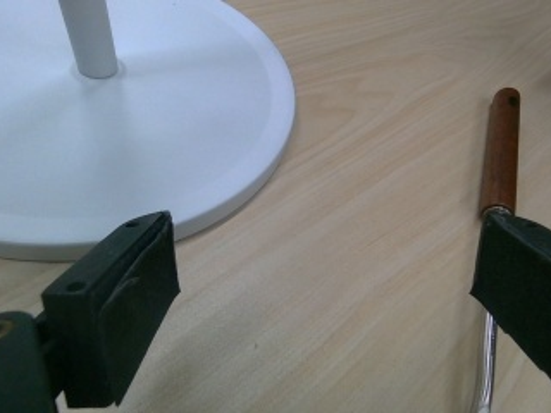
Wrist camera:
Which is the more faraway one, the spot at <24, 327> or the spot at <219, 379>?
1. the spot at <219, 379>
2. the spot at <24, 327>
1. the spot at <219, 379>

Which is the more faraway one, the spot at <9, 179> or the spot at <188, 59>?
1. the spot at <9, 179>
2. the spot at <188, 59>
2. the spot at <188, 59>

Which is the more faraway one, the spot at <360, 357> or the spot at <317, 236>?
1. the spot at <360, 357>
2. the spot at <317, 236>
2. the spot at <317, 236>

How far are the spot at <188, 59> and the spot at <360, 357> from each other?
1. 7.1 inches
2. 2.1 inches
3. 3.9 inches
1. 7.1 inches

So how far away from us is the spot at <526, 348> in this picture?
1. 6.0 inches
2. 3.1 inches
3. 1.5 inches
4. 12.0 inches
2. 3.1 inches

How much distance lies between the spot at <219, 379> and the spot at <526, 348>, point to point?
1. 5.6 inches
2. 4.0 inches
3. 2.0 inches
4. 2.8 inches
2. 4.0 inches

